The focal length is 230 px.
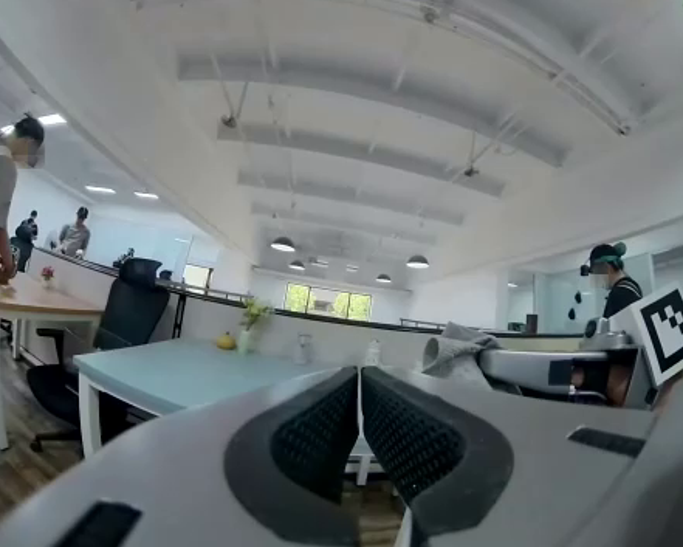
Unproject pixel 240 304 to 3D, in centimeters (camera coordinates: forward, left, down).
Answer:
(132.8, 59.2, 18.7)

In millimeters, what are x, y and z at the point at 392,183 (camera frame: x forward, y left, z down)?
(4504, -1045, -1846)

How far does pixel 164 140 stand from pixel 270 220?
396.1 centimetres

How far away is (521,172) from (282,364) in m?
4.61

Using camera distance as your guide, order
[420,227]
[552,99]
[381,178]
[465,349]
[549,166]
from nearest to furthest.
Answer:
[465,349], [552,99], [549,166], [381,178], [420,227]

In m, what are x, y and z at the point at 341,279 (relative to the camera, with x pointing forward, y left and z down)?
(6.938, 0.002, 0.187)

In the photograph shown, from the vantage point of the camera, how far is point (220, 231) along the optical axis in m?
4.72

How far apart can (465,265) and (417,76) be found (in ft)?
13.86

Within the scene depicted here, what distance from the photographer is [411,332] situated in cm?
139.9

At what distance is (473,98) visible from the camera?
2170 mm

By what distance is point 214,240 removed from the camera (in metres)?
5.21

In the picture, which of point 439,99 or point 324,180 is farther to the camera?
point 324,180

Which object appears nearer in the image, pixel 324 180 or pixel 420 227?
pixel 324 180

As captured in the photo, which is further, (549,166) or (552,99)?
(549,166)

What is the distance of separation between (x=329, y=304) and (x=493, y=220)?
15.339 feet

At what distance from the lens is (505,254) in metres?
3.98

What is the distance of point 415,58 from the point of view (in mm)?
1850

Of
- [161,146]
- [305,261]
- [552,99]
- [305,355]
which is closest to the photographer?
[305,355]

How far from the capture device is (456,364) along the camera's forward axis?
0.17 meters

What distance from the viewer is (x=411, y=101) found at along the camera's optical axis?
7.649 ft

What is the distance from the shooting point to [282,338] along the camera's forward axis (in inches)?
51.99

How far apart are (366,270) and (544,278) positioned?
473.6 centimetres

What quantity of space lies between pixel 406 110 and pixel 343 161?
1876mm
